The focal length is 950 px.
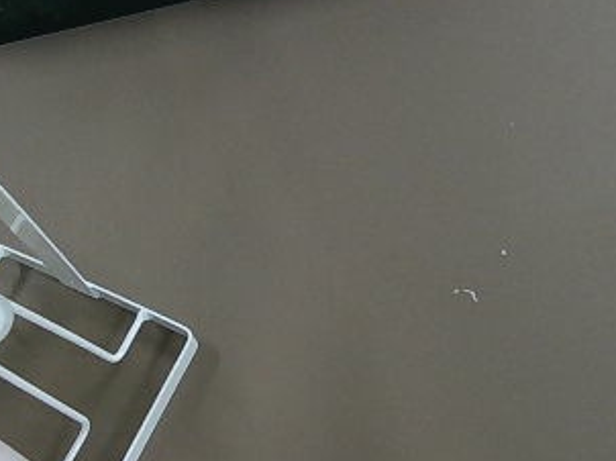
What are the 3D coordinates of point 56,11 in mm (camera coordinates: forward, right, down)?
(493, -128, -111)

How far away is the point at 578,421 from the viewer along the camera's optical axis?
403mm

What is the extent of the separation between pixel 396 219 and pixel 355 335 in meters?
0.060

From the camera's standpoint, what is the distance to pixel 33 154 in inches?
18.57

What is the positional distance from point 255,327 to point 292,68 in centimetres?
13.7

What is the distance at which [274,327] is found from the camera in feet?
1.406

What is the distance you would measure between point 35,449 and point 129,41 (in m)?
0.212

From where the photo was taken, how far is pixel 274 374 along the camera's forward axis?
0.420 metres

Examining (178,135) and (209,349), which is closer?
(209,349)

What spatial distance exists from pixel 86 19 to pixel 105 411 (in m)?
0.207

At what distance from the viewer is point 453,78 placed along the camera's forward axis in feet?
1.555

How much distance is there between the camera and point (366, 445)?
15.92 inches

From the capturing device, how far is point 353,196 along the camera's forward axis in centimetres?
45.2

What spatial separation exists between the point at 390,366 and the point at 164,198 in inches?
5.34

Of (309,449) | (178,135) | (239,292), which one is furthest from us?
(178,135)

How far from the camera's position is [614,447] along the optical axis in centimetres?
39.8

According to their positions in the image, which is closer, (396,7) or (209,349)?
(209,349)

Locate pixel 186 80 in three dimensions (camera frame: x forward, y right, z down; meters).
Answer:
(0.483, -0.061, -0.075)

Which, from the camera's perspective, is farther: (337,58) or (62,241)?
(337,58)

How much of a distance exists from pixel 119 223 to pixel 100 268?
0.94 inches

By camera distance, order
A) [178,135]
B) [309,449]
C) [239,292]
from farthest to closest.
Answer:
[178,135] > [239,292] > [309,449]

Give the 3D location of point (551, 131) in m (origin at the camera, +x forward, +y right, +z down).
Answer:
(0.459, 0.116, -0.047)

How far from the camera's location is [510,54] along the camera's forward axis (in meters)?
0.478
